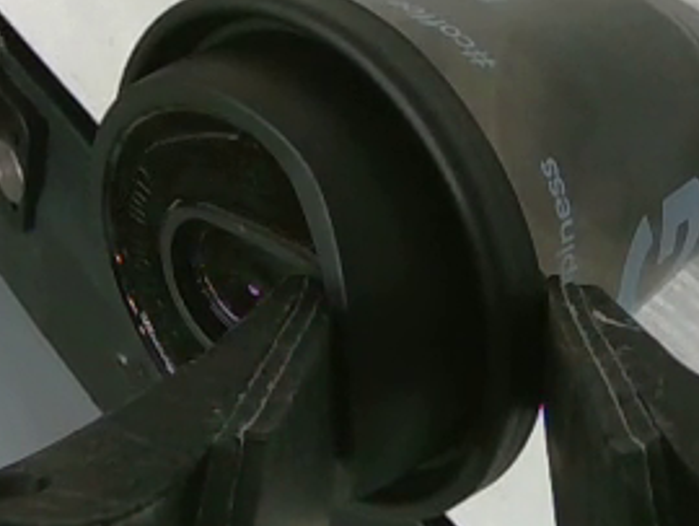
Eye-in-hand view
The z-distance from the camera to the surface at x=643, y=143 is 17.1 centimeters.
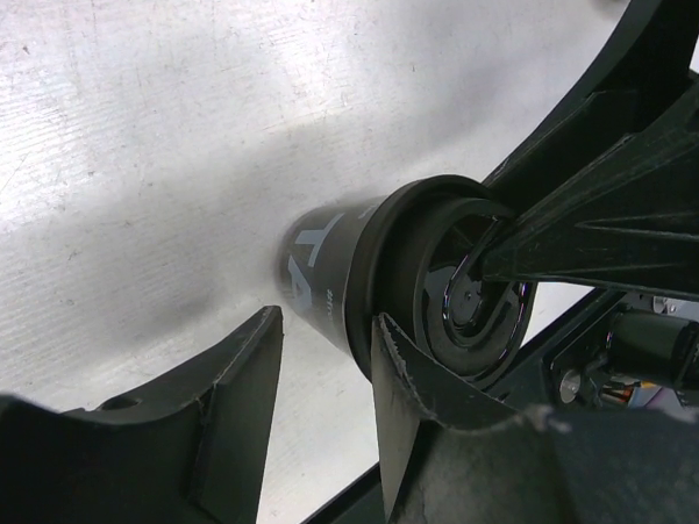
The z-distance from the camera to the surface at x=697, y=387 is 34.2 centimeters.
